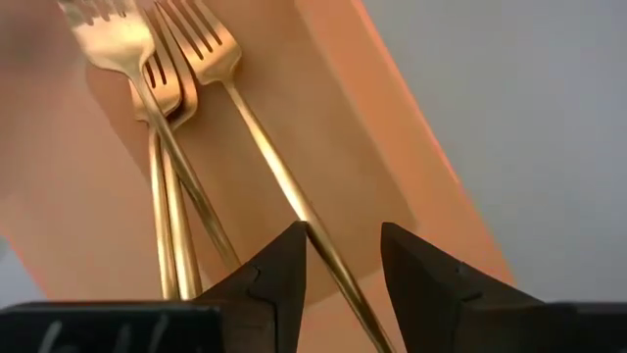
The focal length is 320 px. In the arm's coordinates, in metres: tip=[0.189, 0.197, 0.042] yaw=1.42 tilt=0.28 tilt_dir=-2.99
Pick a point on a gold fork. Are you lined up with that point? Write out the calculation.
Gold fork: at (214, 58)
Where the gripper would land: (345, 211)
Gap right in the picture ≈ -0.056 m
Gap up in the picture ≈ 0.069 m
Picture right, in the arm's axes = (cos(yaw), sin(yaw)) = (cos(1.42), sin(1.42)) = (0.150, 0.989)
Picture up, in the arm's axes = (-sin(yaw), cos(yaw)) = (-0.989, 0.150)
Move = gap right × picture right + gap up × picture up = -0.056 × (0.150, 0.989) + 0.069 × (-0.989, 0.150) = (-0.077, -0.045) m
Goal = tip + move = (0.189, 0.197) + (-0.077, -0.045) = (0.112, 0.152) m
Distance to move = √((-0.077)² + (-0.045)²) = 0.089 m
Lined up (within 0.02 m)? 0.089 ≥ 0.02, so no
